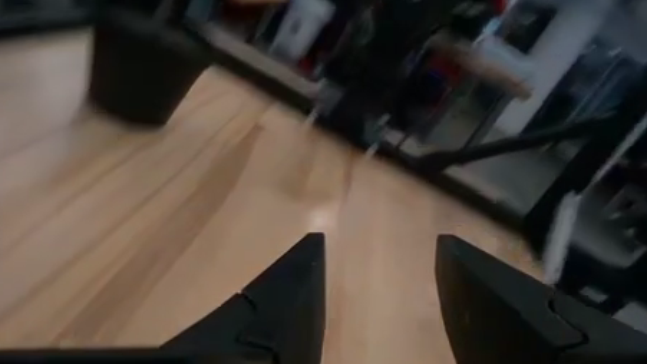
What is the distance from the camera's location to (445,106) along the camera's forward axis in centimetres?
347.0

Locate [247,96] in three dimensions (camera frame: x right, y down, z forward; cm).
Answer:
(-10.9, -12.3, 67.4)

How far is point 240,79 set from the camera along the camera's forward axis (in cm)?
72.0

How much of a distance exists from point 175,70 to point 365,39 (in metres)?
0.332

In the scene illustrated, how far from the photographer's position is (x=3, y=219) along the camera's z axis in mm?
287

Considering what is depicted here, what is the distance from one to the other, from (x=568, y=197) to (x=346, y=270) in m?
0.487

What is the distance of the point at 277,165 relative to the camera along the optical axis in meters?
0.537

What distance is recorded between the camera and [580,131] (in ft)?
2.306

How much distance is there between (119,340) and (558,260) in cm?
64.0

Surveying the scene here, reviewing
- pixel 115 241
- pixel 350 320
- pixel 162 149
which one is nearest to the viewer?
pixel 115 241

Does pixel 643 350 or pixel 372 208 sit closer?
pixel 643 350

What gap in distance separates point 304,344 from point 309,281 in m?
0.010

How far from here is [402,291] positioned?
444mm

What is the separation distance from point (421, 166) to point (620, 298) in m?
0.424

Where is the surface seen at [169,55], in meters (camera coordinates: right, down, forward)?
(-0.136, -0.113, 0.415)

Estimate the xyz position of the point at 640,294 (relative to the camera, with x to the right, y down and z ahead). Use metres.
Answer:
(0.563, 0.200, 0.801)

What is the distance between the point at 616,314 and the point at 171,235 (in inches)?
31.24

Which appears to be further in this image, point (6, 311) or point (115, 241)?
point (115, 241)

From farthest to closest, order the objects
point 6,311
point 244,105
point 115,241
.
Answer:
point 244,105 → point 115,241 → point 6,311

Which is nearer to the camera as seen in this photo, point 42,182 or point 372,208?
point 42,182

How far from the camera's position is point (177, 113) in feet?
1.708

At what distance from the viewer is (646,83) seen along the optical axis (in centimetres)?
66.0

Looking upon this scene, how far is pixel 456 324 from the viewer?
91 mm
